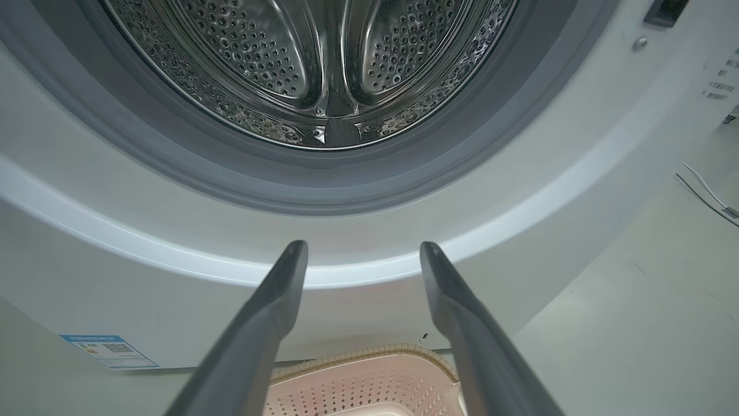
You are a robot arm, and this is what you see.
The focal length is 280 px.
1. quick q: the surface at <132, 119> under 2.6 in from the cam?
No
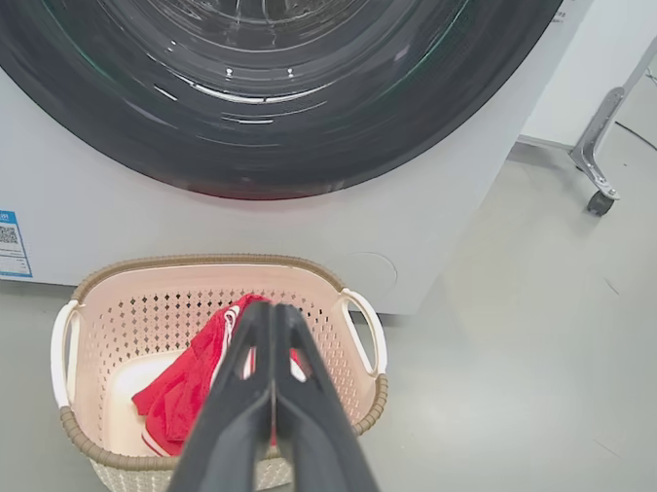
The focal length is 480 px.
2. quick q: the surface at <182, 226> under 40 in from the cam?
Yes
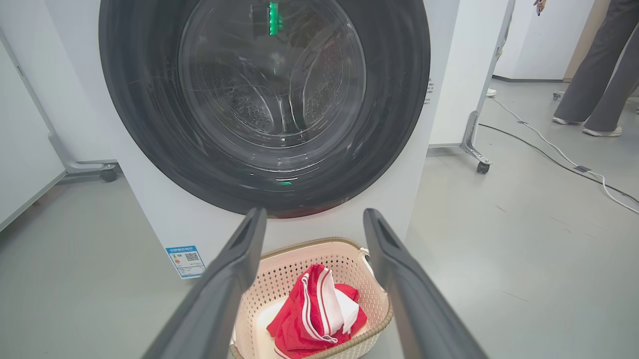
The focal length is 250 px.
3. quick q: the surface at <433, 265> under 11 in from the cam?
No
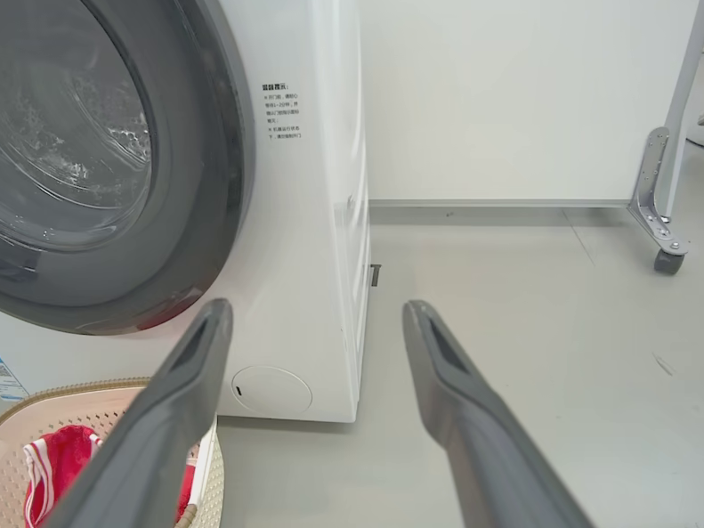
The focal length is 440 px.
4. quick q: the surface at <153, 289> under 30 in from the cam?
Yes
